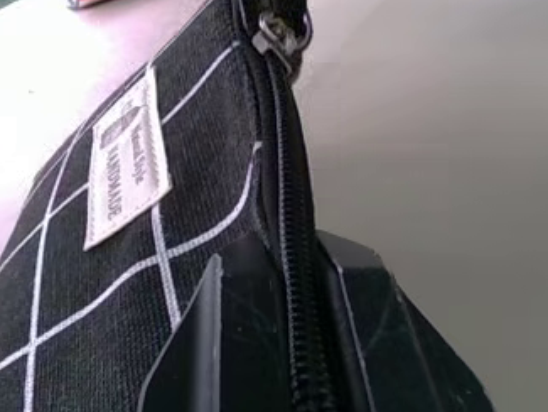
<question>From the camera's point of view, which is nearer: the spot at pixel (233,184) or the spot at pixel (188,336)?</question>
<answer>spot at pixel (188,336)</answer>
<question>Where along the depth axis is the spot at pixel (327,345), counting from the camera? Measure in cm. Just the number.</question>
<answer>7.1</answer>
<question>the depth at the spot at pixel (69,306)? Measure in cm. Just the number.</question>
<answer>14.1</answer>
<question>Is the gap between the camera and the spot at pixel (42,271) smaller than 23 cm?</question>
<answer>yep</answer>
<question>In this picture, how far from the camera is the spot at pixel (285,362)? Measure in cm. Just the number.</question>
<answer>6.8</answer>
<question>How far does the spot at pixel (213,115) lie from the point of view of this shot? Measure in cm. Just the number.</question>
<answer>14.2</answer>
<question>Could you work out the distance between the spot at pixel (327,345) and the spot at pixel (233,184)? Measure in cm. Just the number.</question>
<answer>5.4</answer>
